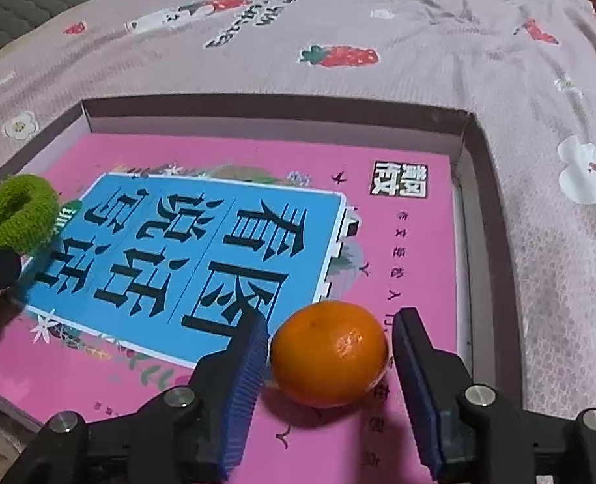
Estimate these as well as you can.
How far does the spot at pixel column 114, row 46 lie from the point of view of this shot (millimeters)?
418 millimeters.
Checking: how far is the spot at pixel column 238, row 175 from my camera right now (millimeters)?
234 millimeters.
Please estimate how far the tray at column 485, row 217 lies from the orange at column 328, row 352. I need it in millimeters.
108 millimeters.
